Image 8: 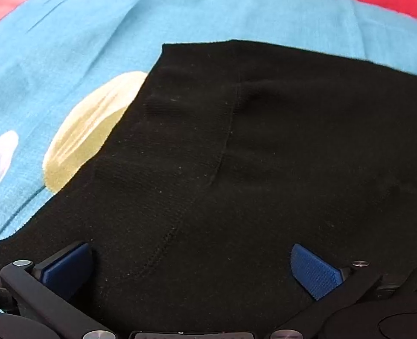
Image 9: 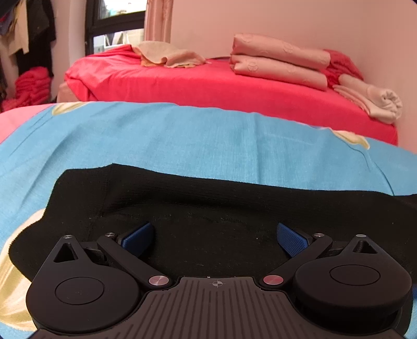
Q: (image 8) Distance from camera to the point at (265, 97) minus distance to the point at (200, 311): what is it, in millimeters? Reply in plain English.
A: Around 103 mm deeper.
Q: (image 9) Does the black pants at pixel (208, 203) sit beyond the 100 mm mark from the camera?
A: Yes.
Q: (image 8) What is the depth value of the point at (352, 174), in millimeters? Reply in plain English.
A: It's 181 mm away.
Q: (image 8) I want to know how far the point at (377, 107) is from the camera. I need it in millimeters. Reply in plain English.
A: The point at (377, 107) sits about 226 mm away.
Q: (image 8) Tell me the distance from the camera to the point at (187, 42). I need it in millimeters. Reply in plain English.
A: Its depth is about 289 mm.
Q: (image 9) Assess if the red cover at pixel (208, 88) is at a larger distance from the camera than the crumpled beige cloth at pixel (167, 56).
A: No.
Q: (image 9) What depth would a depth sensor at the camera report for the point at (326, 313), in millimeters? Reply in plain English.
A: It's 41 mm away.
